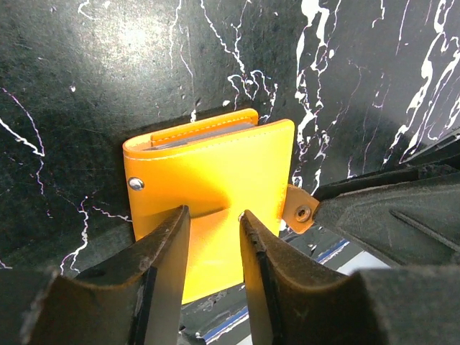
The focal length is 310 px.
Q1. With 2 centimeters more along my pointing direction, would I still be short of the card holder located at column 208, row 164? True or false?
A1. False.

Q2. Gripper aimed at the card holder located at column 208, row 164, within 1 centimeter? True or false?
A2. False.

